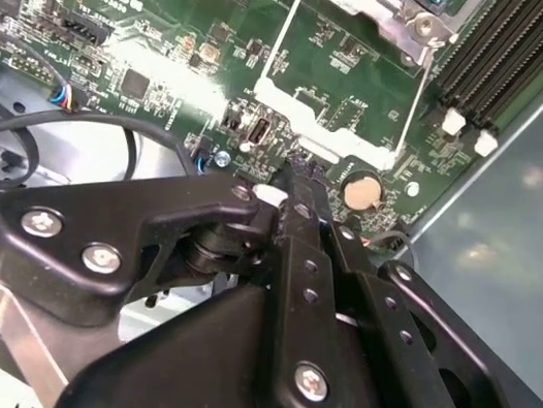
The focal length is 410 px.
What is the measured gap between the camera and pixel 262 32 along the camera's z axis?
0.18 m

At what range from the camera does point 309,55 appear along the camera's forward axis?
181 millimetres

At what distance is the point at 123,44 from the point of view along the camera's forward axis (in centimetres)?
17.8

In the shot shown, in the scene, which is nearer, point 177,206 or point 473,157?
point 177,206

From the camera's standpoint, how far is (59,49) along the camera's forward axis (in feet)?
0.59

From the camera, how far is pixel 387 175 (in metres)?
0.21

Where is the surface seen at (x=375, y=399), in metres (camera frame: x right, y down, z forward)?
(0.019, 0.036, 0.074)

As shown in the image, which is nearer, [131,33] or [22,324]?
[22,324]

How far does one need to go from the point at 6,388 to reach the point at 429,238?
214 millimetres

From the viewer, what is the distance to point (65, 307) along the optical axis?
6.5cm

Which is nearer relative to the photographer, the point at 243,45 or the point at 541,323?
the point at 541,323

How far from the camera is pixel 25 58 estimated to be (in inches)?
7.14

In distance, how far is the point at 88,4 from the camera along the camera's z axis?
170 mm

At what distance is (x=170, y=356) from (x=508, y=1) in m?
0.19

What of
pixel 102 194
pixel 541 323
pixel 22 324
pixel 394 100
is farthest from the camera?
pixel 394 100

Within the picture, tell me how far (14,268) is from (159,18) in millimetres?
140

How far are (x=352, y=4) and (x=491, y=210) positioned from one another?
0.361 ft

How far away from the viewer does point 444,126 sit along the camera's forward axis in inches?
7.08

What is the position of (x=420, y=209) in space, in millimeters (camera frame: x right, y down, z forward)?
(82, 3, 224)

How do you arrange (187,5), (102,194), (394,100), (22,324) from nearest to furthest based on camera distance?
1. (22,324)
2. (102,194)
3. (187,5)
4. (394,100)

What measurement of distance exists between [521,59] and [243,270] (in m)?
0.16

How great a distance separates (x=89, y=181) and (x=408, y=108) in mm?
174

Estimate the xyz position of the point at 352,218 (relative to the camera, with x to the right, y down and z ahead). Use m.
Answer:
(0.045, 0.008, 0.225)
